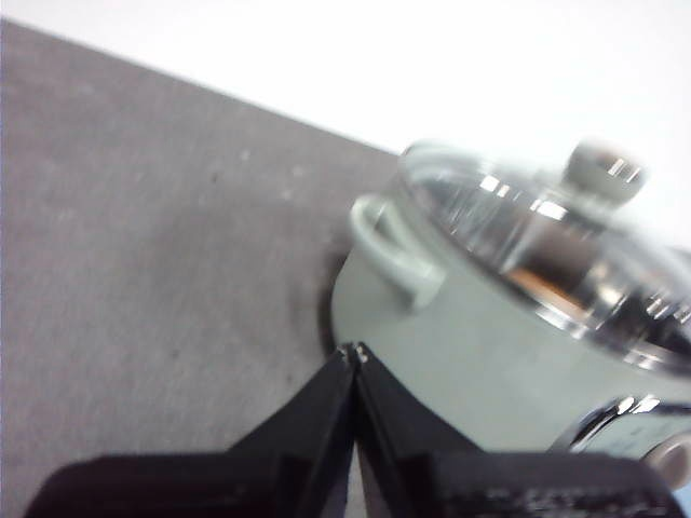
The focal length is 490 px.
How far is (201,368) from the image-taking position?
304 mm

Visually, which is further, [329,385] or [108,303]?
[108,303]

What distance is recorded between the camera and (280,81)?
74.6cm

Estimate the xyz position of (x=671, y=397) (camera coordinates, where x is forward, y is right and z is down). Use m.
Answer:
(0.239, 0.154, 0.067)

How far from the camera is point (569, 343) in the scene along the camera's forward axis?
0.230 metres

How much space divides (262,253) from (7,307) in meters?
0.194

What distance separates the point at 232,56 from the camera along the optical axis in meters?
0.712

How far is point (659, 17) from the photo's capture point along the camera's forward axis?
0.744 meters

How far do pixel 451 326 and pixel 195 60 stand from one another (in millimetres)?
622

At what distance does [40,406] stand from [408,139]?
2.289 feet

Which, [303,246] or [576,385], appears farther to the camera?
[303,246]

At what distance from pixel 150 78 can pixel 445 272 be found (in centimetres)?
59.5

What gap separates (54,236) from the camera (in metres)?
0.349

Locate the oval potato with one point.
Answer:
(545, 280)

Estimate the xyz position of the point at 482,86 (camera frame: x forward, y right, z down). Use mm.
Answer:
(788, 206, -277)

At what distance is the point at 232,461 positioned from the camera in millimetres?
56

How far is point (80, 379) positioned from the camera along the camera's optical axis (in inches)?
10.50

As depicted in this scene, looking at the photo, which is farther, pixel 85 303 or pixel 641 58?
pixel 641 58
